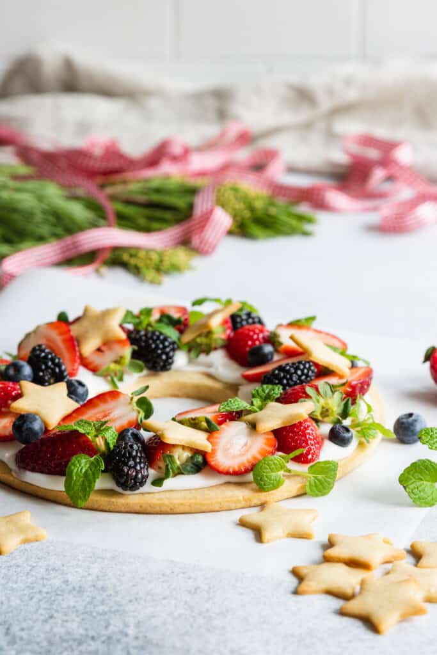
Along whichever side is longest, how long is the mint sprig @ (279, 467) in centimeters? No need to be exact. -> 4 centimetres
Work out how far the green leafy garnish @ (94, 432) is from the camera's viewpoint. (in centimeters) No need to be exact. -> 69 centimetres
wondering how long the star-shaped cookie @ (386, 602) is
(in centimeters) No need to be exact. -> 4 centimetres
